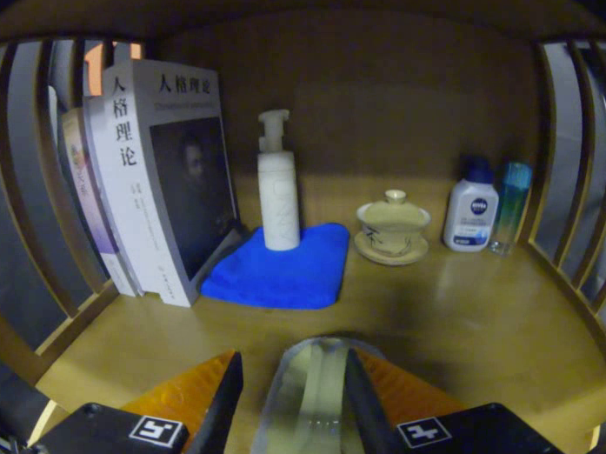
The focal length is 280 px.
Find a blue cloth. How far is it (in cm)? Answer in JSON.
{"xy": [268, 278], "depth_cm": 25.2}
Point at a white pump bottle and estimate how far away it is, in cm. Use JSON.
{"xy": [276, 161], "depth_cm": 28.9}
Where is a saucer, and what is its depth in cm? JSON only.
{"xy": [415, 255], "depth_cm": 28.1}
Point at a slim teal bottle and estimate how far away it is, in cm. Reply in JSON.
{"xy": [519, 174], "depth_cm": 23.8}
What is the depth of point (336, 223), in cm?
35.7
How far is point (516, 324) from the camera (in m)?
0.18
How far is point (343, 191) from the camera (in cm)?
33.5
